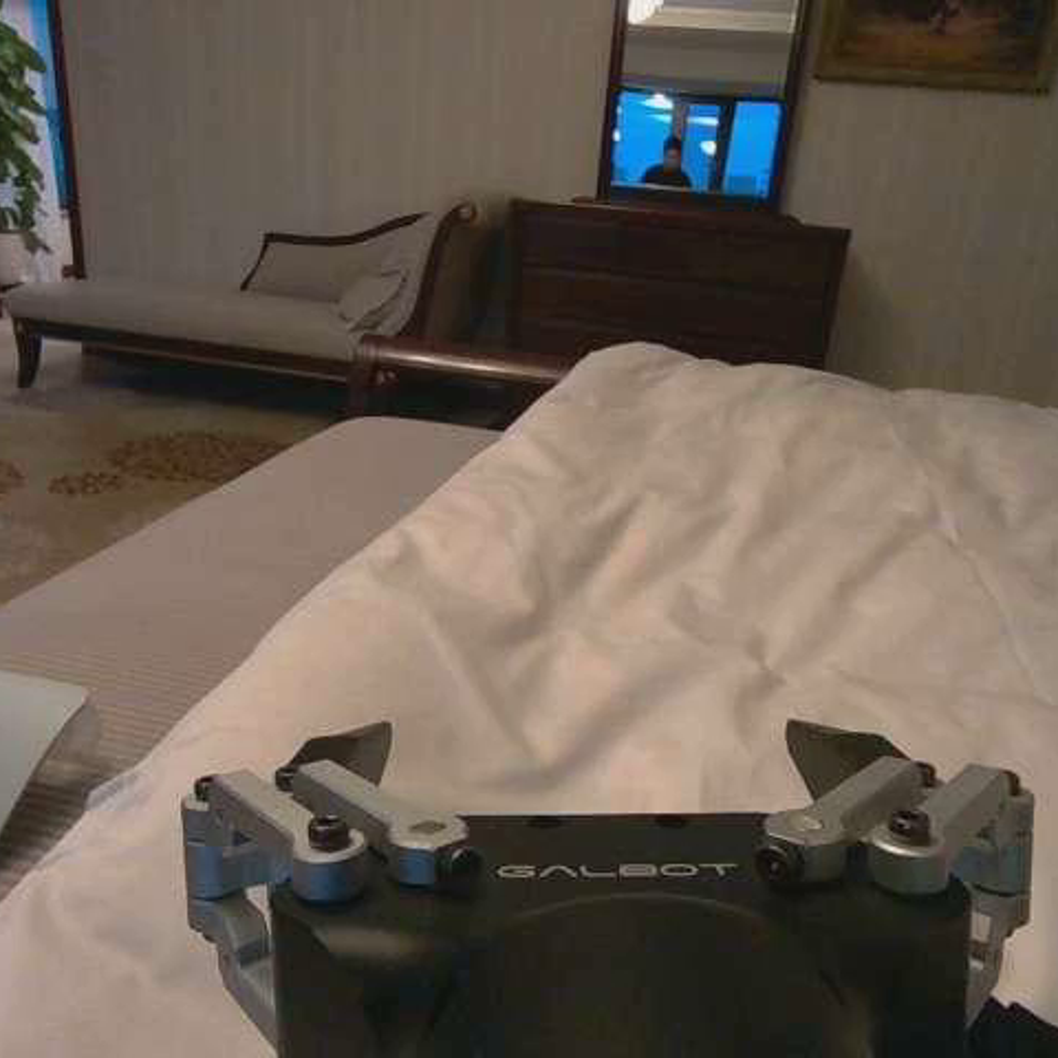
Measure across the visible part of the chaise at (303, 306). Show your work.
True size ≈ 173.7 cm
Opposite edges: (18, 349), (472, 281)
Size in the image = √((472 − 18)² + (349 − 281)²) = 459 px
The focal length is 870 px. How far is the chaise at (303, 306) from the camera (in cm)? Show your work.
Depth = focal length × true size / size in the image = 870 × 173.7 / 459 = 329.2 cm
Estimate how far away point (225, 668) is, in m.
0.794
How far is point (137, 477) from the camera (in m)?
2.504
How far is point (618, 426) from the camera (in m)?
1.074
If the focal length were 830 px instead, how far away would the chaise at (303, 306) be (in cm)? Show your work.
Depth = focal length × true size / size in the image = 830 × 173.7 / 459 = 314.1 cm
